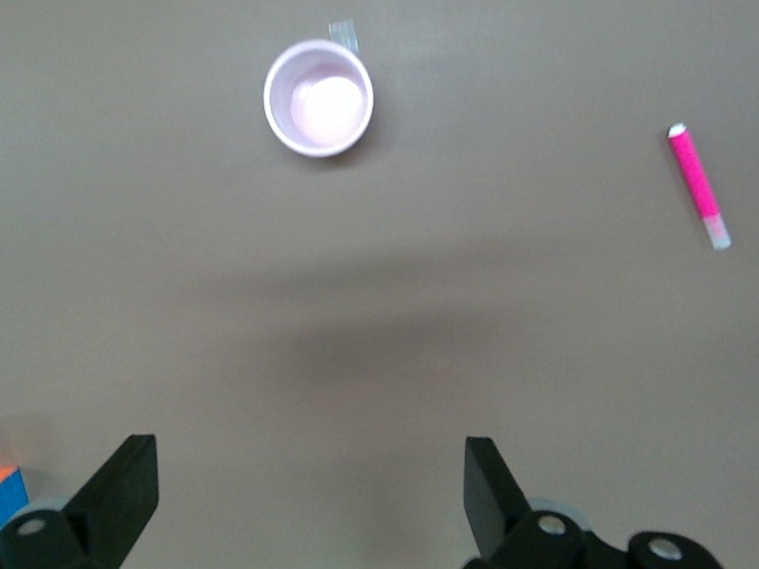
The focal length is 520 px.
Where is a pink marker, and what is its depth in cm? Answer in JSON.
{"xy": [678, 136], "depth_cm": 49.7}
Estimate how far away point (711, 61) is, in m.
0.490
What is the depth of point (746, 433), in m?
0.561
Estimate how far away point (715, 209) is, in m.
0.508
